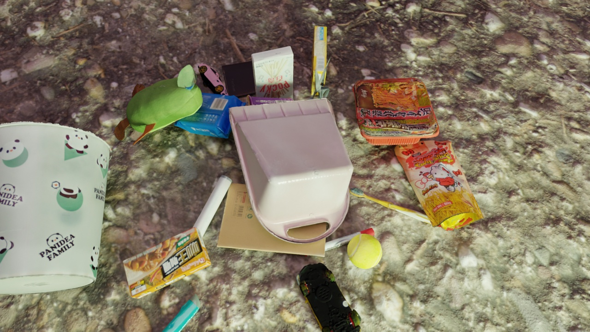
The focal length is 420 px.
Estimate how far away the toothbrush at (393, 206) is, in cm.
86.9
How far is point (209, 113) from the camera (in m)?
0.904
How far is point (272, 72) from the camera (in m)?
0.915
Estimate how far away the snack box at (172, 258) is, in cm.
79.0
